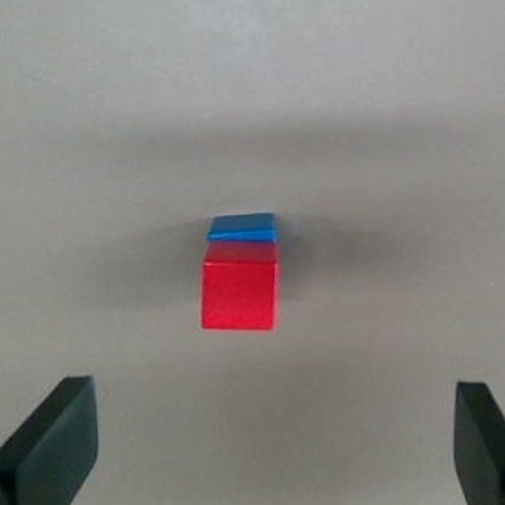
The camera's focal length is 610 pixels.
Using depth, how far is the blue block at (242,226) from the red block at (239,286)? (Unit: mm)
68

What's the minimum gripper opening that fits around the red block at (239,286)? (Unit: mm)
49

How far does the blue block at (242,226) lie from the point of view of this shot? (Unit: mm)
462

